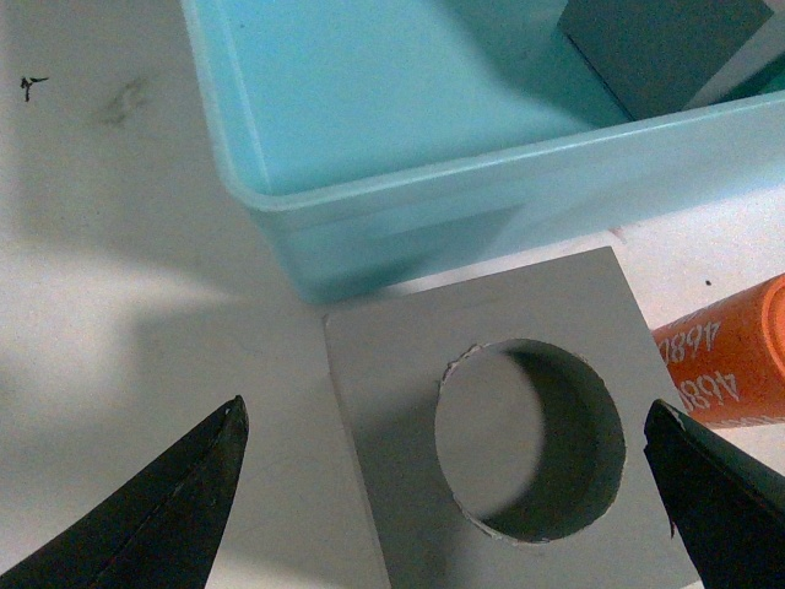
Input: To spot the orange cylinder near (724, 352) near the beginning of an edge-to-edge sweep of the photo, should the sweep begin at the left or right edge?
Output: Right.
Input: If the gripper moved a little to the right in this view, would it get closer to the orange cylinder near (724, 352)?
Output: Yes.
